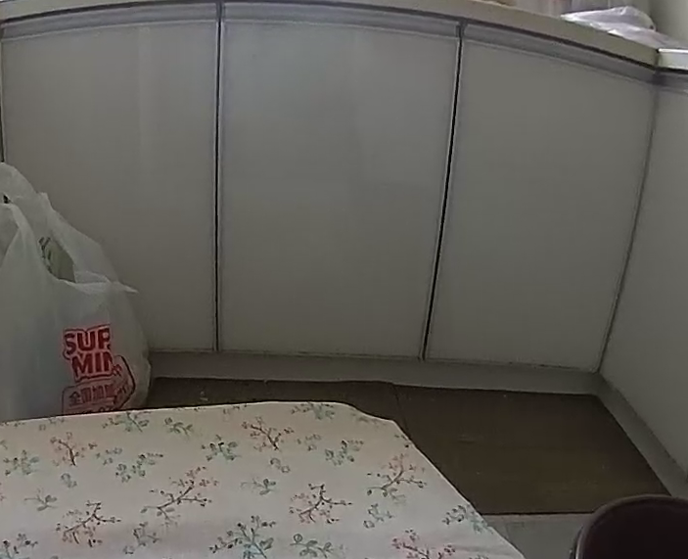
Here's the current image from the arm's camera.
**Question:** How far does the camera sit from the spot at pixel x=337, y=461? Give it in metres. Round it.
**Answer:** It's about 0.56 metres away.

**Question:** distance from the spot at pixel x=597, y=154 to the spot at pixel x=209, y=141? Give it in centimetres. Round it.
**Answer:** Close to 71 centimetres.

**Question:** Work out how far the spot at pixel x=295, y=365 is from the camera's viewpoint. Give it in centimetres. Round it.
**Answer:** 118 centimetres or so.

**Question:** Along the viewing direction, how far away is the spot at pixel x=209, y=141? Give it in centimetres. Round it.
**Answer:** 101 centimetres or so.

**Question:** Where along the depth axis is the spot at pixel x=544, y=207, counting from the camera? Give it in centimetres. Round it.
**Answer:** 110 centimetres, roughly.

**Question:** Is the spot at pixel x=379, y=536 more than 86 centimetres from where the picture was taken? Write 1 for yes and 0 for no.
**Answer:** 0

